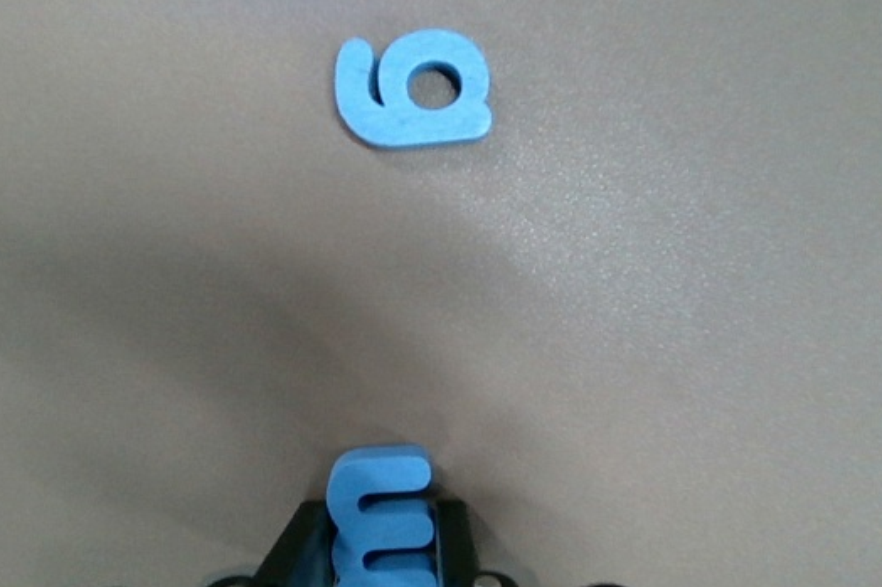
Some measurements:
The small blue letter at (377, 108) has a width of 32 millimeters.
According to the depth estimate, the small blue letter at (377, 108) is 138 millimeters from the camera.
